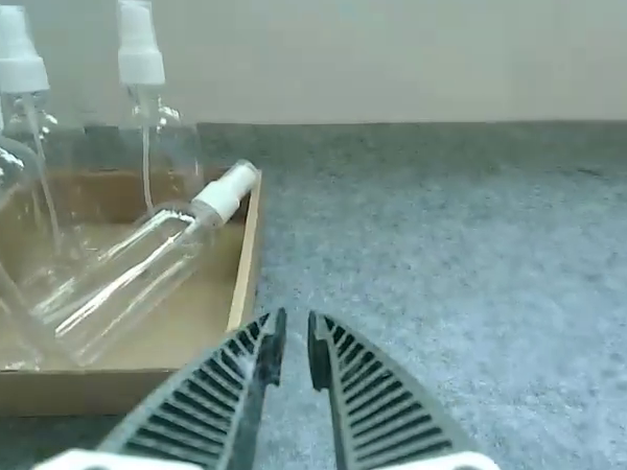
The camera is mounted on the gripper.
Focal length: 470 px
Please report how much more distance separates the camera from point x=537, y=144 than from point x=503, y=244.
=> 110mm.
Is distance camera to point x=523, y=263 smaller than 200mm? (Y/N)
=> N.
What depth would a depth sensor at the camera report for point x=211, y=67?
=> 425mm.
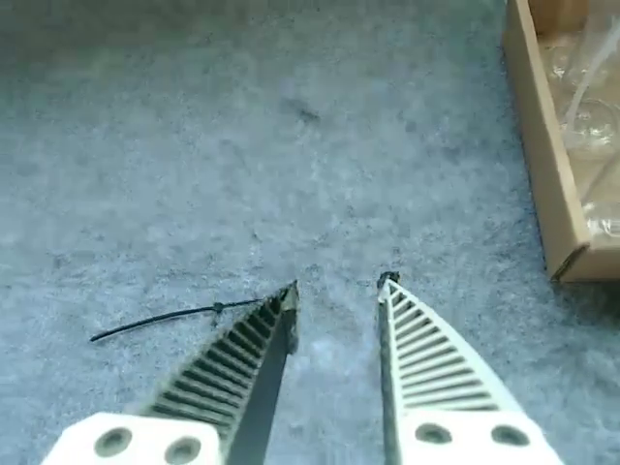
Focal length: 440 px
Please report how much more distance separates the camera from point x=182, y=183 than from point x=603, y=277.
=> 79mm.
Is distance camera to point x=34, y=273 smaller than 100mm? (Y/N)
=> N.
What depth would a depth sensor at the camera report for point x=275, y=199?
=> 256mm.
